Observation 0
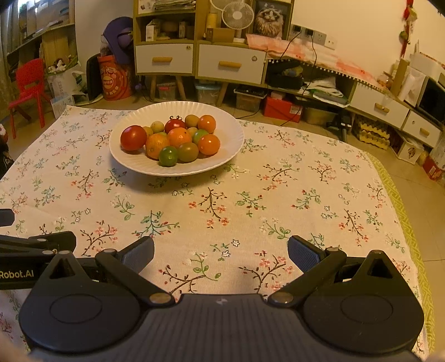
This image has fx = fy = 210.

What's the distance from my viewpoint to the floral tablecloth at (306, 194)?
0.278 m.
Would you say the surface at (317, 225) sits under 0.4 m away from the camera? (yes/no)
Yes.
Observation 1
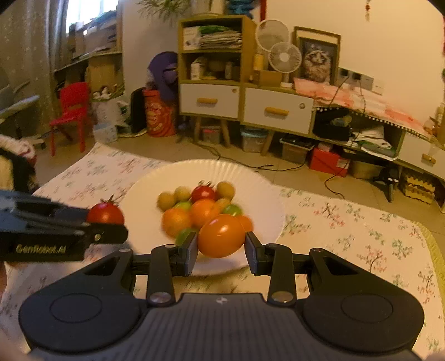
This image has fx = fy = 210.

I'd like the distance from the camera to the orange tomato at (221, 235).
0.130 m.
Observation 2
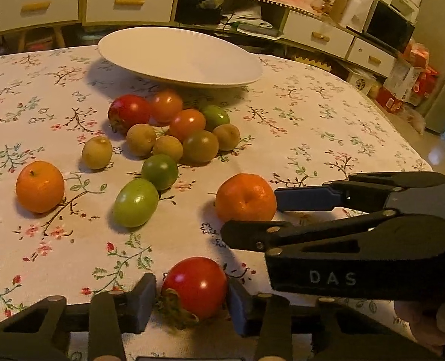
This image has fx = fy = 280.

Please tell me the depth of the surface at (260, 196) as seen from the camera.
0.183 m.
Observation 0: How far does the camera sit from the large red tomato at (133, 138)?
0.261 m.
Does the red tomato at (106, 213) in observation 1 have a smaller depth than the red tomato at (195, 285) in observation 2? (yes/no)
No.
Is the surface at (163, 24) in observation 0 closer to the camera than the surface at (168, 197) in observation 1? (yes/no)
No.
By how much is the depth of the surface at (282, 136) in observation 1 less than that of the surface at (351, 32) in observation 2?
0.205 m.
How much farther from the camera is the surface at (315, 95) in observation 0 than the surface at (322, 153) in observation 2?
0.660 m.
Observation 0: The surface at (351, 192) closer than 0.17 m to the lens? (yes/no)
No.
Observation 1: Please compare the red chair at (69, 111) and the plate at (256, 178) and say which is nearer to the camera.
The plate.
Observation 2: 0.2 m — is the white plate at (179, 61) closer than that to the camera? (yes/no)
No.
